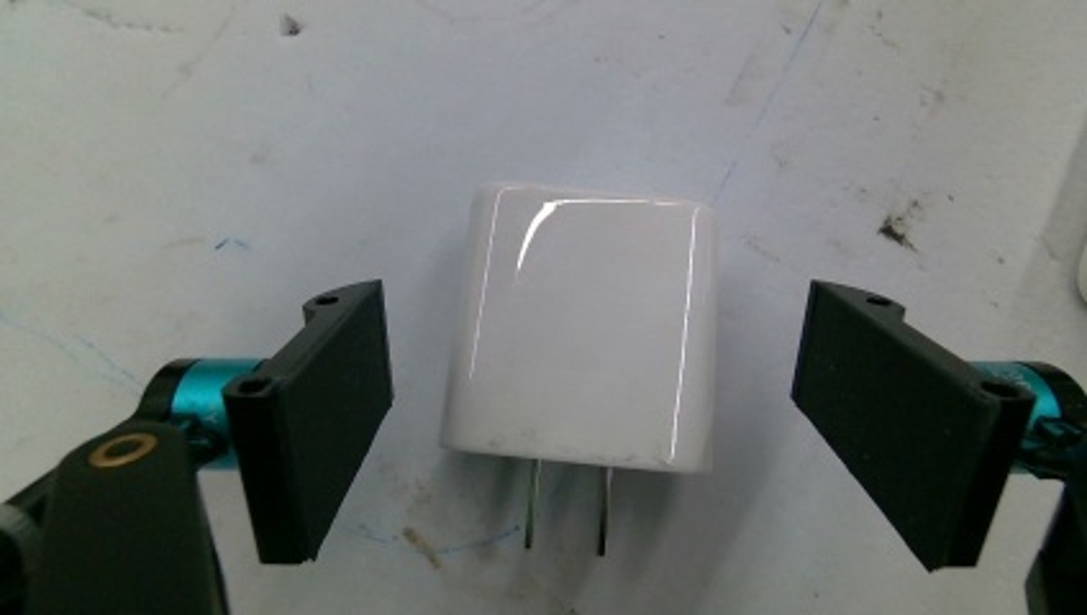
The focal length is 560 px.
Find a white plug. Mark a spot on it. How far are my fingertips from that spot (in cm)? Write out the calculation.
Where the fingertips would meet: at (594, 339), depth ≈ 11.2 cm
White plug: at (583, 367), depth ≈ 9.7 cm
Forward = object depth - fingertip depth = 9.7 - 11.2 = -1.5 cm
Right of the fingertips ≈ -0.3 cm
Down from the fingertips ≈ 0.4 cm
Total distance = √(forward² + right² + down²) = √((-1.5)² + (-0.3)² + 0.4²) = 1.6 cm
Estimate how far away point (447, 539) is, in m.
0.110
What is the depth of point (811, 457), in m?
0.116
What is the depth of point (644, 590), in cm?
10.8
